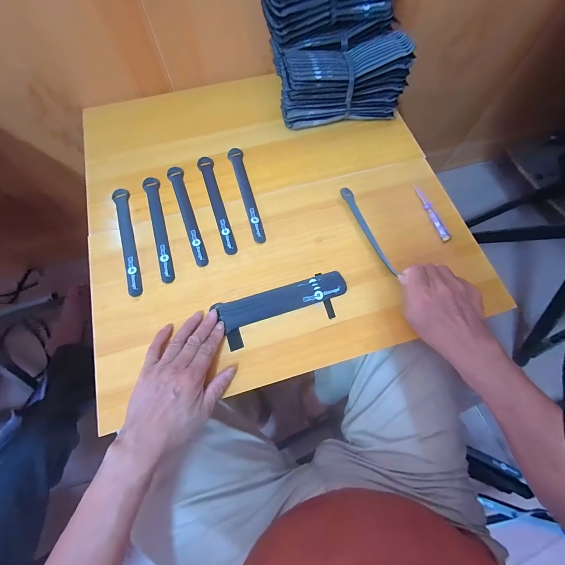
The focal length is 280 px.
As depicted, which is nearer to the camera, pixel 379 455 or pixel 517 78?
pixel 379 455

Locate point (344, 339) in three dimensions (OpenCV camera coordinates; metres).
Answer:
(0.089, 0.081, 0.399)

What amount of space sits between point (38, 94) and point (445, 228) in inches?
31.07

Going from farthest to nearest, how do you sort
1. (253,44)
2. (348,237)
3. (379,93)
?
(253,44)
(379,93)
(348,237)

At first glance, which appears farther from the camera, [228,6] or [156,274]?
[228,6]

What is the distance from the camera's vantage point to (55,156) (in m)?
0.644

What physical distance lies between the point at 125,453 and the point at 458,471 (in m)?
0.433

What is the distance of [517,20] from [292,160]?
105.8 cm

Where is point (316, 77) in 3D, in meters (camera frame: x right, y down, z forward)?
(0.055, -0.328, 0.448)

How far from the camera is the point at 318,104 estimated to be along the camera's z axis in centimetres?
49.2

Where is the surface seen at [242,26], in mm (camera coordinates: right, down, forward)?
(-76, -491, 537)

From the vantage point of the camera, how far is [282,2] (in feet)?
1.372

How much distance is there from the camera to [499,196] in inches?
47.72

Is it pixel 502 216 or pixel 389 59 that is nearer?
pixel 389 59

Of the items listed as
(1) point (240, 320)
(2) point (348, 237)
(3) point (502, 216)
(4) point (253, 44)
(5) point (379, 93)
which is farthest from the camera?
(3) point (502, 216)

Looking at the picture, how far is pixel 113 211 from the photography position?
1.537 ft

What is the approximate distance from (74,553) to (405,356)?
1.444 feet

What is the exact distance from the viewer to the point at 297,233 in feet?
1.510

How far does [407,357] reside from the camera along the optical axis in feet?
1.416

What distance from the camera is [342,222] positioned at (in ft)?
1.498

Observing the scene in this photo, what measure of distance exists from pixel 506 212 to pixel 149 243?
1428mm

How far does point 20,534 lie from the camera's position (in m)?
0.449

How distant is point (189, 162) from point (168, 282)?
0.234 metres
